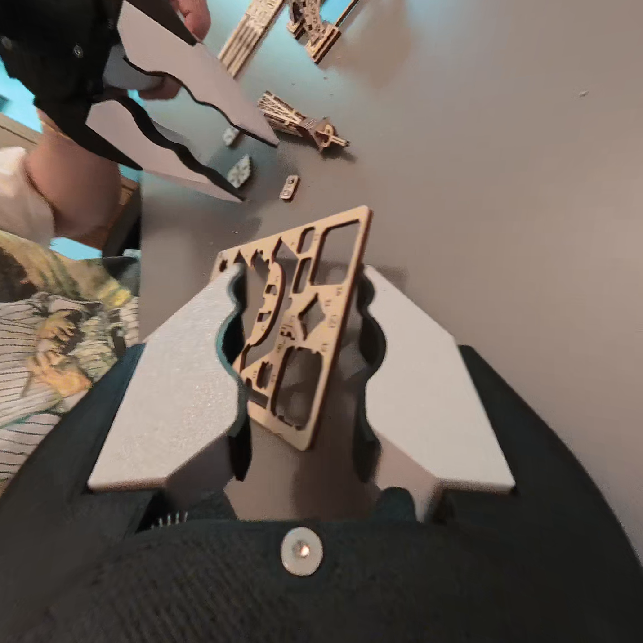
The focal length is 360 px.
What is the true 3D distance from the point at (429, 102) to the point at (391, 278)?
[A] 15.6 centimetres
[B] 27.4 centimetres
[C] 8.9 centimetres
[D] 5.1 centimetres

C

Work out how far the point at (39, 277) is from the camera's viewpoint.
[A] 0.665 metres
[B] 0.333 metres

B

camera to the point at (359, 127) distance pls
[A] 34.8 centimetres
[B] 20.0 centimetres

B

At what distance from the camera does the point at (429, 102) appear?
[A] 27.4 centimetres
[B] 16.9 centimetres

B

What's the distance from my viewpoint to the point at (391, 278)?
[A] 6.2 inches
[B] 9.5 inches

A

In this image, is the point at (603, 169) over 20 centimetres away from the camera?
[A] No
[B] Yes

A

